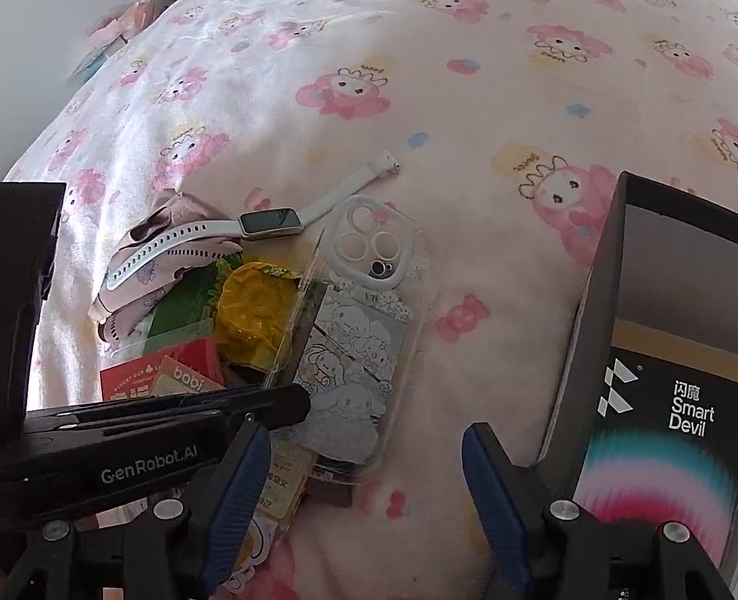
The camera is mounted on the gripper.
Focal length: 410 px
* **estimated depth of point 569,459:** 10.2 centimeters
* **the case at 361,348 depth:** 21.1 centimeters
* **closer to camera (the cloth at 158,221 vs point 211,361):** Point 211,361
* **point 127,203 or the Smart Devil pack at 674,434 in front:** The Smart Devil pack at 674,434
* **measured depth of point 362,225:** 26.3 centimeters
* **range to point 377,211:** 26.8 centimeters
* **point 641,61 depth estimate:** 29.7 centimeters
